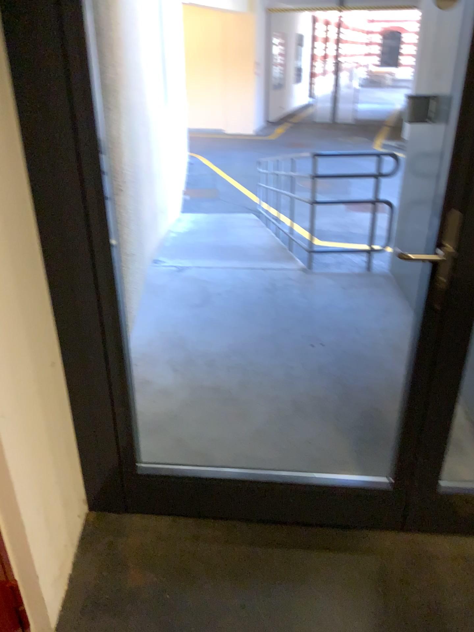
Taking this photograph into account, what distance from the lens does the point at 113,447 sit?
1.83 m

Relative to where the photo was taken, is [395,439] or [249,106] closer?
[395,439]

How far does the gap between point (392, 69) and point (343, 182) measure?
2.52 ft

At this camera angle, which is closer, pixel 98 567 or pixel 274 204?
pixel 98 567

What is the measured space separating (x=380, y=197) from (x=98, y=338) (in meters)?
2.69

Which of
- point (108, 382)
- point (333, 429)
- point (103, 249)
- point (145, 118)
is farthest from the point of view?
point (145, 118)

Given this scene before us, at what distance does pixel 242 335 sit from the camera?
10.2 ft

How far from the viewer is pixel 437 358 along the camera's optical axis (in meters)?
1.60

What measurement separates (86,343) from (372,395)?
4.95 feet

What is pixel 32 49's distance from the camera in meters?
1.28

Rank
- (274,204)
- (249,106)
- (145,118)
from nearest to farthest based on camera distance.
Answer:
(145,118)
(249,106)
(274,204)

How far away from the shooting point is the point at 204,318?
3318mm

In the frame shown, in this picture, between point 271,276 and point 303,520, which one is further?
point 271,276

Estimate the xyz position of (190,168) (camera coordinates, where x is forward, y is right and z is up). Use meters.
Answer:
(3.65, -0.32, 0.98)

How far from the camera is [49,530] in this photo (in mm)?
1588

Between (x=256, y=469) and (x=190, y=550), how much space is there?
406 millimetres

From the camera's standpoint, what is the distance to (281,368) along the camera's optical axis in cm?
282

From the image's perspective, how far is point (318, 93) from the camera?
3443 mm

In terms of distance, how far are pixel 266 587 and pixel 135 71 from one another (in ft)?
7.41

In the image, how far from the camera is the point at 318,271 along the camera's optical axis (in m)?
3.94

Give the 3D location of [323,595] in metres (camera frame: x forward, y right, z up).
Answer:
(1.64, 0.27, -0.89)

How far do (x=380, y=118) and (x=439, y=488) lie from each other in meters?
2.53

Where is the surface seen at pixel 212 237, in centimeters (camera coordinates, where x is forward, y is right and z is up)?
(383, -17, 53)
